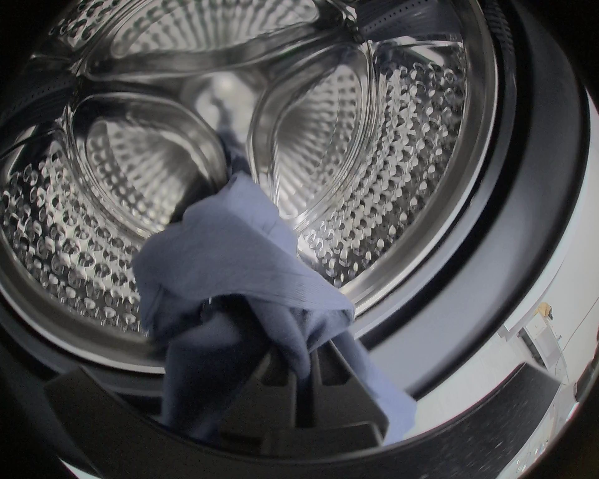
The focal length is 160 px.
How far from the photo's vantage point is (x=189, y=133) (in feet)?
0.541

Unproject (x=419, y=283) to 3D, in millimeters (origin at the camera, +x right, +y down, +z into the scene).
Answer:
(93, 34, 105)

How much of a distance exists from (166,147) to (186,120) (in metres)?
0.046

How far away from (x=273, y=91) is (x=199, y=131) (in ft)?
0.358

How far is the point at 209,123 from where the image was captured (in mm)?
165

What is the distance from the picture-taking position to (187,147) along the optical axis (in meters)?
0.177

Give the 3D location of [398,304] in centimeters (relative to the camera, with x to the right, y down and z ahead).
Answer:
(7.6, 5.0, 10.7)

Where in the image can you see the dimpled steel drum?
(386,144)

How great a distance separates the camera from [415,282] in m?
0.106

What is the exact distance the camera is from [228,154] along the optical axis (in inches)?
7.83

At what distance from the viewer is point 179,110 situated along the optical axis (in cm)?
13.9

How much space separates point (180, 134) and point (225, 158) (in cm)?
7.2

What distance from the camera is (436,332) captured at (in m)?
0.189

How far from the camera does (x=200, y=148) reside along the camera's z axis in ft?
0.604
